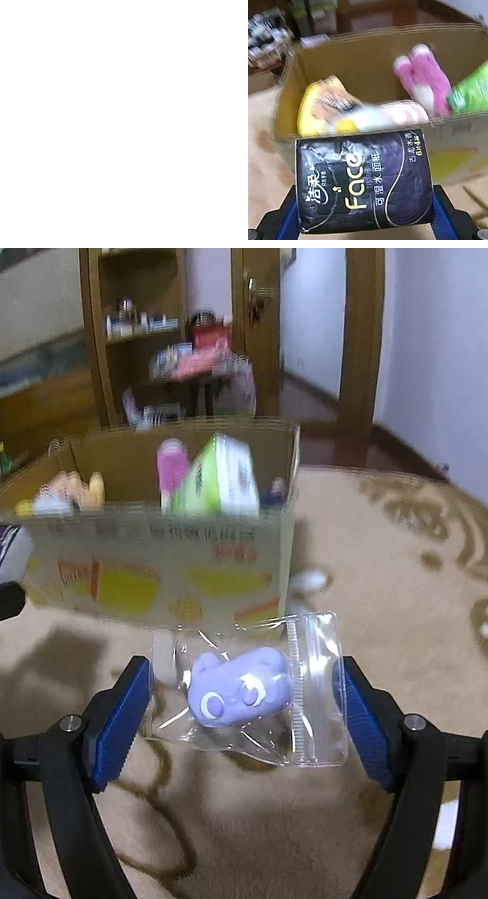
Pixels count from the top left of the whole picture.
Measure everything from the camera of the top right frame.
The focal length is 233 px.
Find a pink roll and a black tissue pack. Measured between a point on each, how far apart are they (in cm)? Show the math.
Pink roll: pixel (425, 76), depth ≈ 22.7 cm
Black tissue pack: pixel (364, 183), depth ≈ 9.7 cm
Offset across the image ≈ 9.8 cm
Depth offset = 22.7 - 9.7 = 13.0 cm
Distance = sqrt(offset across the image^2 + depth offset^2) = sqrt(9.8^2 + 13.0^2) = 16.3 cm
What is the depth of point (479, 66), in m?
0.25
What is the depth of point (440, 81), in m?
0.22
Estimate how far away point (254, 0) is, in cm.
111.7
